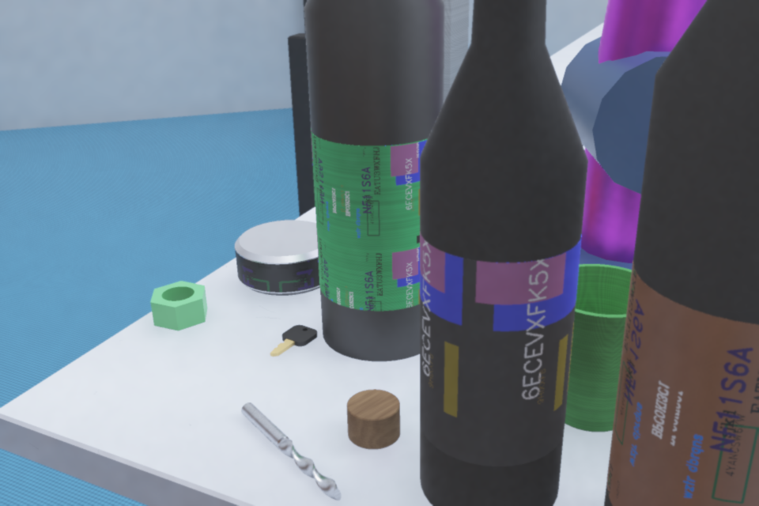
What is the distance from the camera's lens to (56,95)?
3.72 metres

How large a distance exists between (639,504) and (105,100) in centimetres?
379.8

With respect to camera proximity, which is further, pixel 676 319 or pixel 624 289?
pixel 624 289

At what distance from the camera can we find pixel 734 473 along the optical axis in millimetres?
314

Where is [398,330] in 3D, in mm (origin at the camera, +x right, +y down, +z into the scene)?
(13, 53, 552)

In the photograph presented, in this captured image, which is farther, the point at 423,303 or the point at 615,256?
the point at 615,256

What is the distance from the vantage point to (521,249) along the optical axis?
13.69 inches

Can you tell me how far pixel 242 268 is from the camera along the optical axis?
65.8 cm

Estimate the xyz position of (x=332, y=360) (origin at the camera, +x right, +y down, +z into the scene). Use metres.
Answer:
(-0.033, 0.075, 0.563)

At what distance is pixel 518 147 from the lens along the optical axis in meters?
0.34

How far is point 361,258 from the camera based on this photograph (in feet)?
1.74

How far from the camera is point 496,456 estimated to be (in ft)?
1.29

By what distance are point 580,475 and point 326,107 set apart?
0.26 meters

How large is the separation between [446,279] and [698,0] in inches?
12.12

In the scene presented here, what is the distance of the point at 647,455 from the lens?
335 mm

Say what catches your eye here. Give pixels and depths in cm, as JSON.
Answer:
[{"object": "nut", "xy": [179, 305], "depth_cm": 59.9}, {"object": "can", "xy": [279, 258], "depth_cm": 64.0}]

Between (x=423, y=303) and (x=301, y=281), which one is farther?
(x=301, y=281)

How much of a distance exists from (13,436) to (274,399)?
166mm
